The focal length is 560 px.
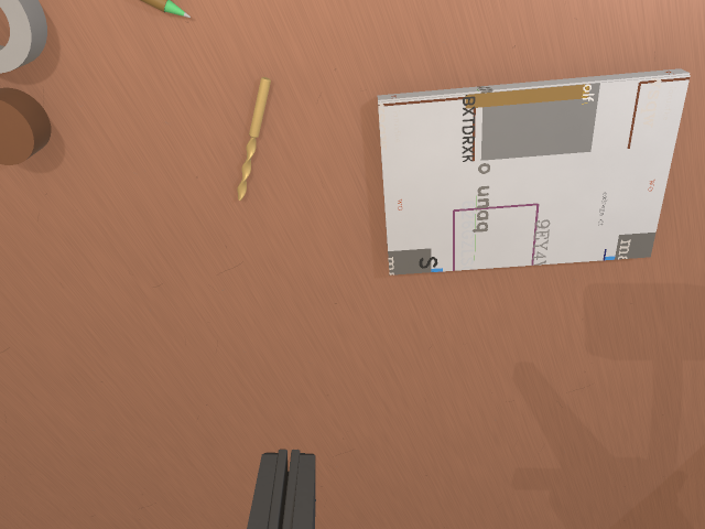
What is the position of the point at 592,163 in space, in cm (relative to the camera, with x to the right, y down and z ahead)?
(15.3, -6.4, 35.7)

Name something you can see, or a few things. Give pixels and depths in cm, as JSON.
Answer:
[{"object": "cylinder", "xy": [21, 127], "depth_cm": 33.9}, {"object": "book", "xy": [528, 171], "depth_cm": 36.0}]

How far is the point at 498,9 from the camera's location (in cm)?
32.1

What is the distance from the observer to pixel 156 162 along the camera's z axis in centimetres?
37.3

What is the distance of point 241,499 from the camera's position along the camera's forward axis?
0.559 meters

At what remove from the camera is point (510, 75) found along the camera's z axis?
34.1 cm

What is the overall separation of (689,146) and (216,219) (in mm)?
319

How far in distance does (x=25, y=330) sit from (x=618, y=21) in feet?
1.560

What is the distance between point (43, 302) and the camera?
1.426ft

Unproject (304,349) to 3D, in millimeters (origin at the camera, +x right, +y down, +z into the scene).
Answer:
(-39, 70, 456)

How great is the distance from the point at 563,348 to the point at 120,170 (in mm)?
360

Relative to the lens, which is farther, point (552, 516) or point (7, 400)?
point (552, 516)

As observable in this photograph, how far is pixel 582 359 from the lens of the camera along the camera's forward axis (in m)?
0.458

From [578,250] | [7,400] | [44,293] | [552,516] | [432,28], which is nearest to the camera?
[432,28]

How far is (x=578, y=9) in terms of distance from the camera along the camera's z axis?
0.321 metres

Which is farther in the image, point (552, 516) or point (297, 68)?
point (552, 516)

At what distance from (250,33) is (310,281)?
0.177m

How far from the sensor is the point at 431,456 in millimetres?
522
